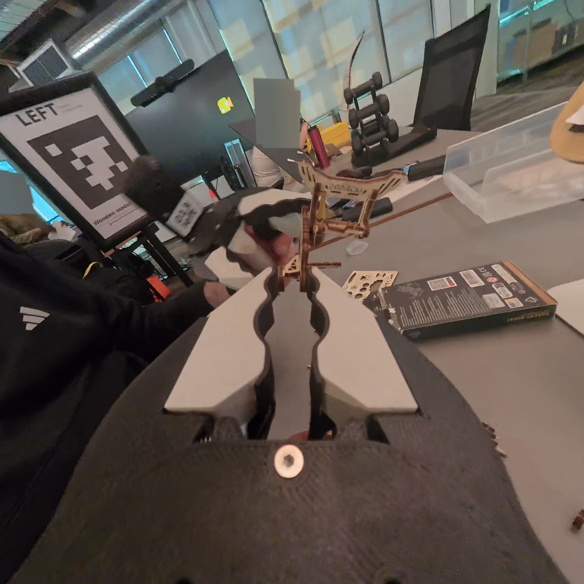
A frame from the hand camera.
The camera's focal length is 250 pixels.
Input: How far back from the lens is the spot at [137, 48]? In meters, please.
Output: About 3.523 meters.
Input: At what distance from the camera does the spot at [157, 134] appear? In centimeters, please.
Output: Looks like 308.4 centimeters.
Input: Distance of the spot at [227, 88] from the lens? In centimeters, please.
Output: Looks like 289.1 centimeters.
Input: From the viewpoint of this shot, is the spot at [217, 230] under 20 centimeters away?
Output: No.
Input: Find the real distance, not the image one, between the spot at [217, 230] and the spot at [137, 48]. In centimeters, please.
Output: Around 520.4 centimeters, point to point.
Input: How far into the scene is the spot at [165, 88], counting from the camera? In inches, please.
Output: Around 111.2 inches.
